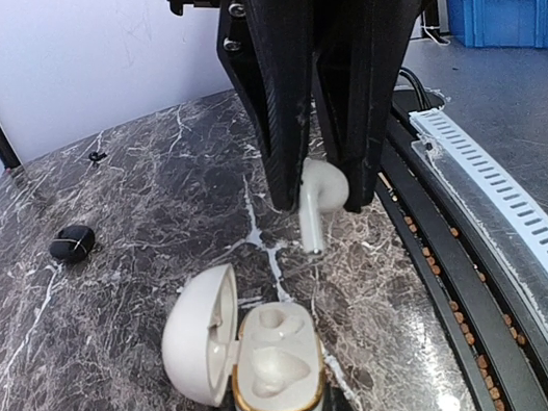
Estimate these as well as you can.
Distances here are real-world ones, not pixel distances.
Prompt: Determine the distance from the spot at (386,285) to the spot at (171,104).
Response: 24.4 inches

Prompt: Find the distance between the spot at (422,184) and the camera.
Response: 12.2 inches

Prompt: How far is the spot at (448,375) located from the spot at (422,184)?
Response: 7.3 inches

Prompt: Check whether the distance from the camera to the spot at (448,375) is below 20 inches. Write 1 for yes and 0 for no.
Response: 1

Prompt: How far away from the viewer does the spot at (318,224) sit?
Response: 3.7 inches

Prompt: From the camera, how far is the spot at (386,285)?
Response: 9.0 inches

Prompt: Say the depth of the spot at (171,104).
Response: 27.9 inches

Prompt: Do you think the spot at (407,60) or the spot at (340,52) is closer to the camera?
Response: the spot at (340,52)

